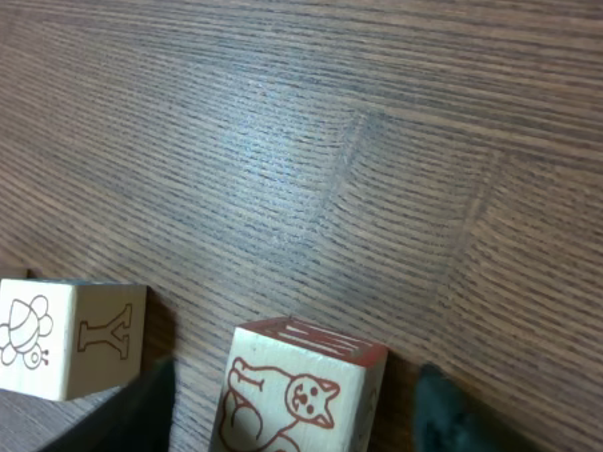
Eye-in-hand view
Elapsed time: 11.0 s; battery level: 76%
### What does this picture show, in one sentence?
It shows a gripper's dark fingertips around a wooden block with a red cat drawing, with another illustrated block nearby on a wood-grain surface.

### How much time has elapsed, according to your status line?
11.0 s

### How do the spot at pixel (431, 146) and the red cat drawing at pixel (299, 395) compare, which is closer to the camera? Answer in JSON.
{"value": "red cat drawing at pixel (299, 395)"}

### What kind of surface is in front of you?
A dark brown wood-grain surface

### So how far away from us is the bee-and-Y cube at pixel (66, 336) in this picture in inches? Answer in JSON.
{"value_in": 4.4}

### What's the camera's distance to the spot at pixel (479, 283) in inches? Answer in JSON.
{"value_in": 4.2}

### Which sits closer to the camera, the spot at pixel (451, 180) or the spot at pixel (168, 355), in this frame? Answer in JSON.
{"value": "spot at pixel (451, 180)"}

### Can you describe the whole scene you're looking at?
Small wooden blocks with line drawings on them sit on a dark brown wood-grain surface. One shows a cat in red, and another to its left has a brown drawing of an animal and a letter on its sides. Two blurry dark gripper fingertips reach in from the bottom edge, on either side of the cat block.

